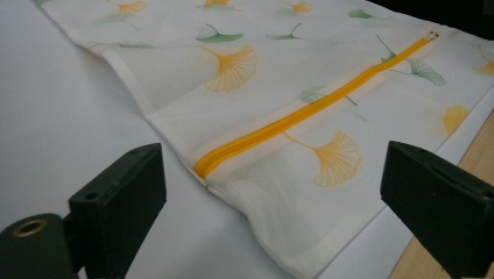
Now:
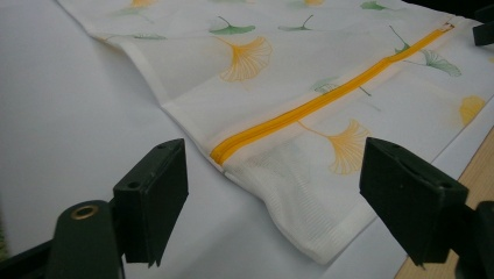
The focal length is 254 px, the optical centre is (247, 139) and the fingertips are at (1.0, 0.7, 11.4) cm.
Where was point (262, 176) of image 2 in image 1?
[246, 190]
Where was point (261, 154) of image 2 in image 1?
[245, 166]
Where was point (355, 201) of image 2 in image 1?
[340, 216]
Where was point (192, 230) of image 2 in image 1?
[173, 247]
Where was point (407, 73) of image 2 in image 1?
[393, 83]
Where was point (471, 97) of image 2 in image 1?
[454, 106]
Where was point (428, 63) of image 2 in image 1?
[413, 72]
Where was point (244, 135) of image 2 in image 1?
[228, 147]
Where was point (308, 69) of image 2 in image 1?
[294, 78]
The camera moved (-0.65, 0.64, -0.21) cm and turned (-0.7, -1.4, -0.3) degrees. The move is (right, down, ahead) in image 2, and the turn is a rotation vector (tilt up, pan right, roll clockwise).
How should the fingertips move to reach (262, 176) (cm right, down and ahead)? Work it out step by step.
In image 1: (246, 190)
Lens distortion: small
With the camera's turn undone = (246, 190) rotated by (0.7, 1.4, 0.3) degrees = (252, 187)
Parallax in y = 187 - 176 = 11 px
Pixels from centre = 187 - 139 = 48 px
Depth = (focal length * move down - pixels from centre * move ahead) / parallax = (254 * 0.64 - 48 * (-0.21)) / 11 = (162.56 - (-10.08)) / 11 = 172.64 / 11 = 15.7 cm
Right of the camera = (x - centre x) * depth / focal length = (262 - 247) * 15.7 / 254 = 0.9 cm
Down from the camera = (y - centre y) * depth / focal length = (176 - 139) * 15.7 / 254 = 2.3 cm
From the fingertips = (right, down, depth) - fingertips = (0.9, 2.3, 15.7) - (1.0, 0.7, 11.4) = (-0.1, 1.6, 4.3) cm
Would closing now pinch that exact spot? no
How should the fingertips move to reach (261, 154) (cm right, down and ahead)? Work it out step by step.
In image 1: (245, 166)
Lens distortion: small
With the camera's turn undone = (245, 166) rotated by (0.7, 1.4, 0.3) degrees = (251, 163)
Parallax in x = 251 - 261 = -10 px
Pixels from centre = 251 - 247 = 4 px
Depth = (focal length * move right - pixels from centre * move ahead) / parallax = (254 * (-0.65) - 4 * (-0.21)) / (-10) = (-165.1 - (-0.84)) / (-10) = -164.26 / (-10) = 16.4 cm
Right of the camera = (x - centre x) * depth / focal length = (261 - 247) * 16.4 / 254 = 0.9 cm
Down from the camera = (y - centre y) * depth / focal length = (154 - 139) * 16.4 / 254 = 1.0 cm
From the fingertips = (right, down, depth) - fingertips = (0.9, 1.0, 16.4) - (1.0, 0.7, 11.4) = (-0.1, 0.3, 5.0) cm
Would closing now pinch that exact spot? no
